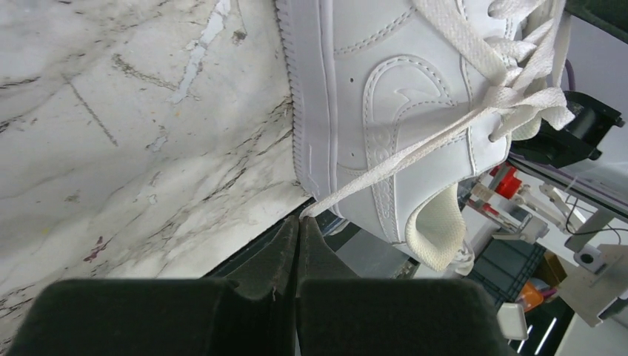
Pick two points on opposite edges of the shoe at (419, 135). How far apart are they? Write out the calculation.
True size ~ 13.0 cm
Endpoints: (293, 135), (533, 135)
Size in pixels = 533 - 293 = 240 px
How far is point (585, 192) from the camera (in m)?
0.66
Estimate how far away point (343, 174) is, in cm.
18.5
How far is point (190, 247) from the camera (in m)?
0.19
